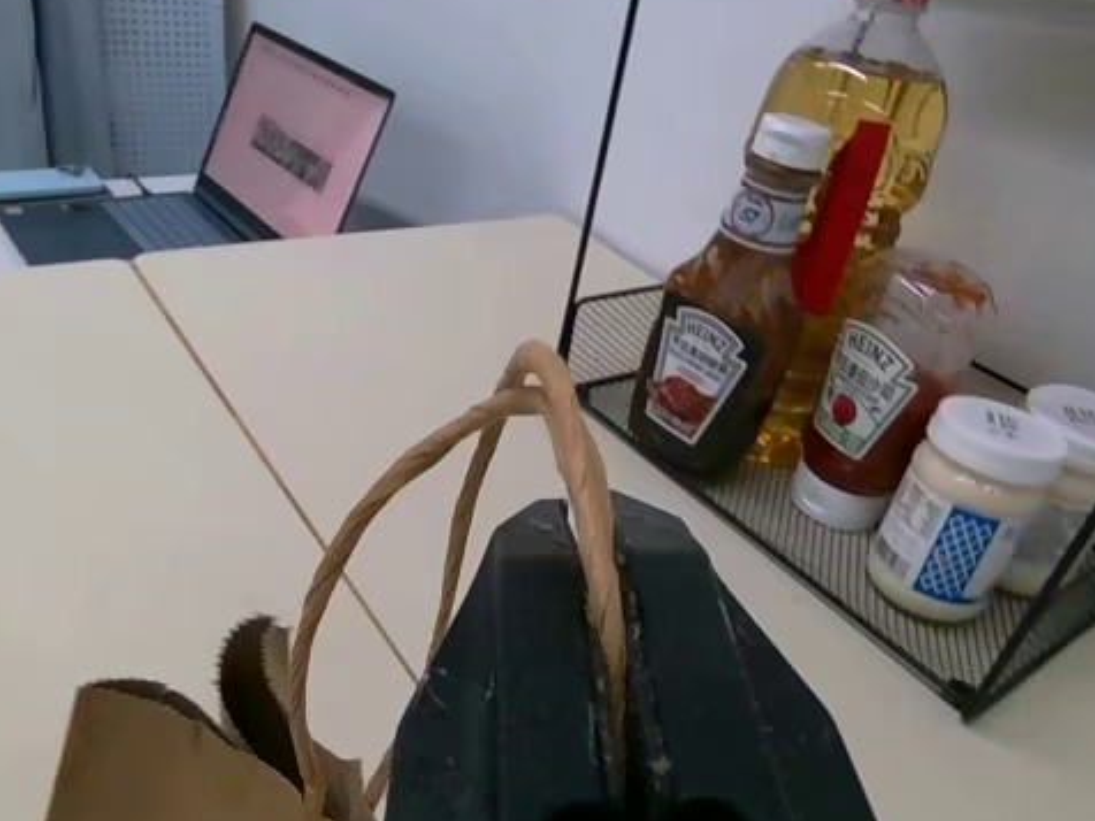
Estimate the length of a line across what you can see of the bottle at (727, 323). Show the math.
Real span ≈ 19.7 cm
Endpoints: (683, 467), (791, 115)
Apparent span = √((791 − 683)² + (467 − 115)²) = 368 px
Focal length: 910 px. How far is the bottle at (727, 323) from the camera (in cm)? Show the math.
Depth = focal length × real span ÷ apparent span = 910 × 19.7 ÷ 368 = 48.7 cm
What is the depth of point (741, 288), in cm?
48.0
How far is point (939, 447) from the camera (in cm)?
42.7
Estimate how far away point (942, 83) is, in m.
0.48
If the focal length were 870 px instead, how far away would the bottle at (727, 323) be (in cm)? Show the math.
Depth = focal length × real span ÷ apparent span = 870 × 19.7 ÷ 368 = 46.6 cm
